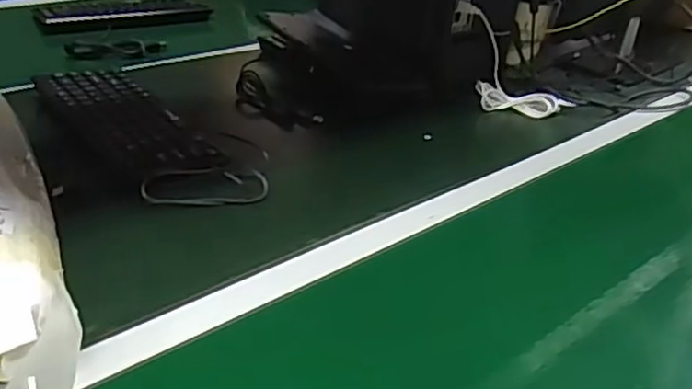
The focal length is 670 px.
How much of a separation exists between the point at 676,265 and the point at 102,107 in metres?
1.62

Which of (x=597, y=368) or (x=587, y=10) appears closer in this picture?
(x=587, y=10)

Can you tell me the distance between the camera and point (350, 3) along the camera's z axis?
1.14 metres

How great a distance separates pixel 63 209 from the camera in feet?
2.17

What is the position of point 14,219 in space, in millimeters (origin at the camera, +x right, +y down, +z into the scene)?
(-270, 20, 547)

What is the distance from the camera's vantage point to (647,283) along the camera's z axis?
1.90 meters

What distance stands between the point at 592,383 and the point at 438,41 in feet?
4.47

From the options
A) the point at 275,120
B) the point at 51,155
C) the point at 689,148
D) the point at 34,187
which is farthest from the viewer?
the point at 689,148

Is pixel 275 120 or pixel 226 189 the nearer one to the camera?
pixel 226 189

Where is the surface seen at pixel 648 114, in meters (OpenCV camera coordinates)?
(0.481, -0.128, 1.066)

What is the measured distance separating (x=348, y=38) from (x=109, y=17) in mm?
503

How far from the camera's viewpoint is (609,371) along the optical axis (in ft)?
6.42

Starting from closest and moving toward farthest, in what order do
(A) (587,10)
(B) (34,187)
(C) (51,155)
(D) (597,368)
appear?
(B) (34,187) → (C) (51,155) → (A) (587,10) → (D) (597,368)

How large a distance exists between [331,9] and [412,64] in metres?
0.25

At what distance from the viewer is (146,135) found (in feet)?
2.54

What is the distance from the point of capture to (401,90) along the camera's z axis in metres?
1.04

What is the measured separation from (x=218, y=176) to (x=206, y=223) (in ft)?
0.21

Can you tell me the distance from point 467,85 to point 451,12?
0.369ft

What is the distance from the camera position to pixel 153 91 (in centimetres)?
93.2

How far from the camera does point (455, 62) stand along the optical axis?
40.41 inches

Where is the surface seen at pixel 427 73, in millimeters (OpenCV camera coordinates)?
(125, -187, 1029)

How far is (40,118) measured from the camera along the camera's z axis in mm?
829

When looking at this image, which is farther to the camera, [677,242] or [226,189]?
[677,242]
